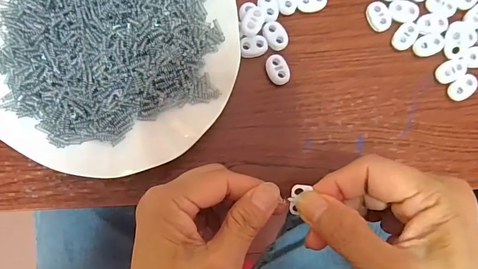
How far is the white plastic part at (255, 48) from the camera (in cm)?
27.0
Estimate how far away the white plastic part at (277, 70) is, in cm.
27.2
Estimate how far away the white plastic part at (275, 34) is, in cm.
27.2
